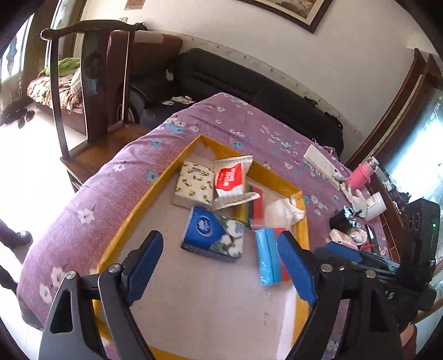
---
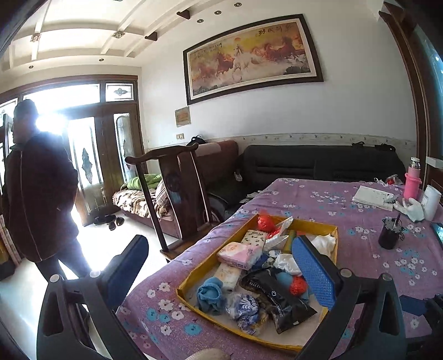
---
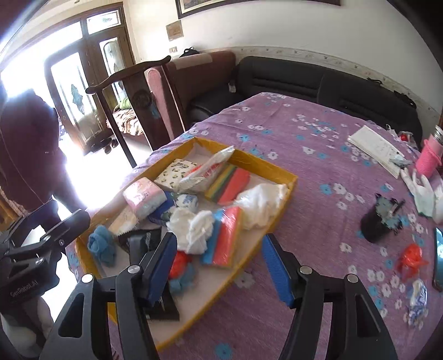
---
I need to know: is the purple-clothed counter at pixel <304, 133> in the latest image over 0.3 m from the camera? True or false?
True.
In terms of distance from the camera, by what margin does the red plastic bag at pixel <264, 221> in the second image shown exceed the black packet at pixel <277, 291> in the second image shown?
The red plastic bag at pixel <264, 221> in the second image shown is 0.196 m farther back.
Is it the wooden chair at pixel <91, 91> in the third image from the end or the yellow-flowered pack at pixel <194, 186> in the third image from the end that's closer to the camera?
The yellow-flowered pack is closest.
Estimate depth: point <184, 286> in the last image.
Approximately 0.178 m.
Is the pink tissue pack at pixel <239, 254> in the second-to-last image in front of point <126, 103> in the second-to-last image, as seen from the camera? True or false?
True.
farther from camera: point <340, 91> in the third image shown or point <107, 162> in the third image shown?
It's point <107, 162> in the third image shown.
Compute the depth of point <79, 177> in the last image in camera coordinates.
Looks like 1.782 m.
